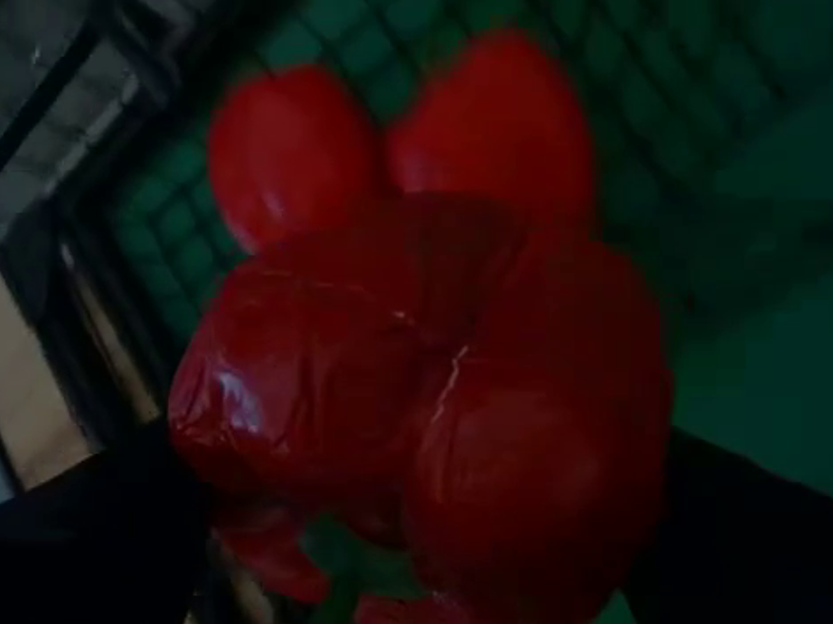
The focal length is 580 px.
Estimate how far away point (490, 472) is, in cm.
6.5
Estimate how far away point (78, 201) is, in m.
0.34
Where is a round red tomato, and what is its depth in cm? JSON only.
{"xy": [295, 135], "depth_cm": 20.9}
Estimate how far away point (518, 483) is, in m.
0.06
